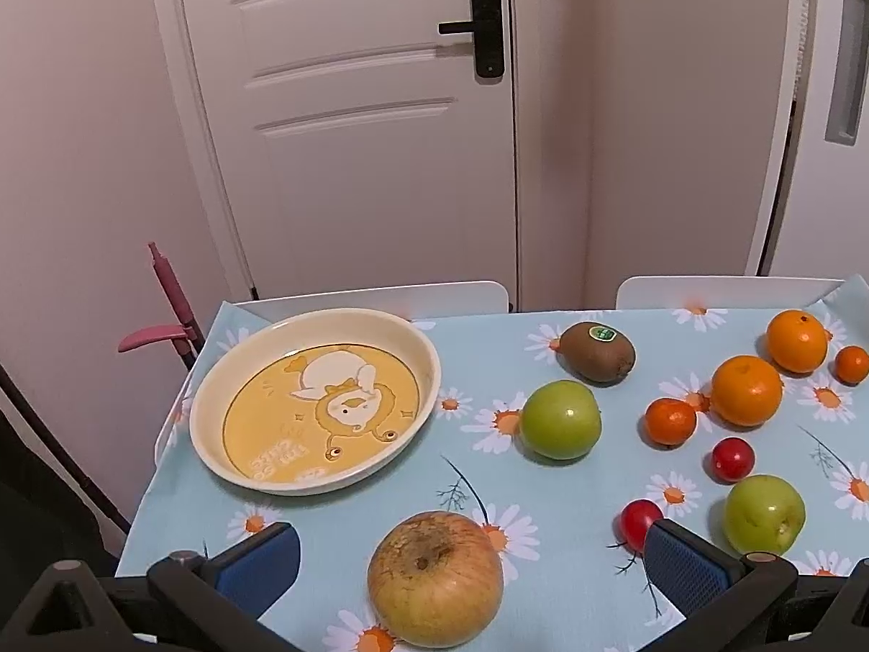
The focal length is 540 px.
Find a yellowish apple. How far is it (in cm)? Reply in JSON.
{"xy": [434, 579], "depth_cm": 25.1}
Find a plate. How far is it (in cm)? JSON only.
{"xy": [214, 439], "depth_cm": 38.6}
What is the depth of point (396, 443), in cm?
34.9
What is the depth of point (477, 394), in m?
0.43
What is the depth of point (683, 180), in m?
0.69
